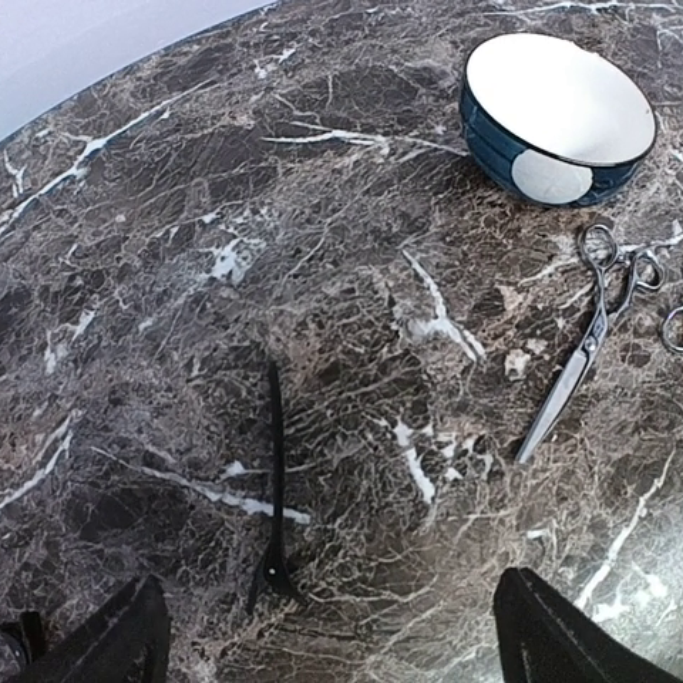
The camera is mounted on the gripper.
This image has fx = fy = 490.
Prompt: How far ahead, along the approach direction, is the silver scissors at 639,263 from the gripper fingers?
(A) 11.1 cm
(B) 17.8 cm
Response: B

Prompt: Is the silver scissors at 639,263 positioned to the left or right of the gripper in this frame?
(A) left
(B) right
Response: B

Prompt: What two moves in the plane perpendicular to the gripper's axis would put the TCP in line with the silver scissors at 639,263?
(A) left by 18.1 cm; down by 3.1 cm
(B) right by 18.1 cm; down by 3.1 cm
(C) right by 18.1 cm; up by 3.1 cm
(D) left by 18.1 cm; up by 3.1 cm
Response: C

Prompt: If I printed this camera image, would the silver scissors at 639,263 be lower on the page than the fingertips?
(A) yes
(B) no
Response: B

